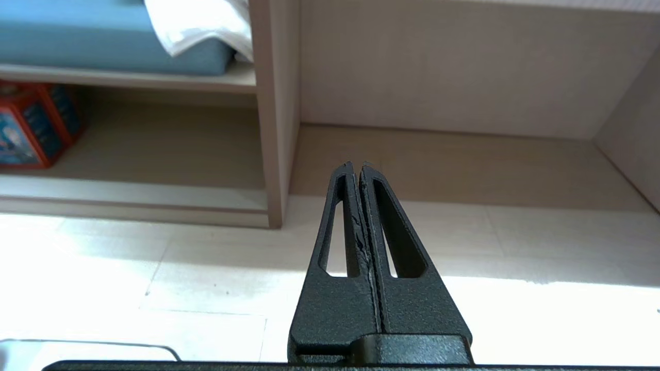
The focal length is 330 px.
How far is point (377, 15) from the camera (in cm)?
101.1
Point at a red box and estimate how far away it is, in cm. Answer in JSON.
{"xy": [31, 142], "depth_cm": 86.5}
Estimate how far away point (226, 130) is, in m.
1.096
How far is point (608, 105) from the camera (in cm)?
119.2
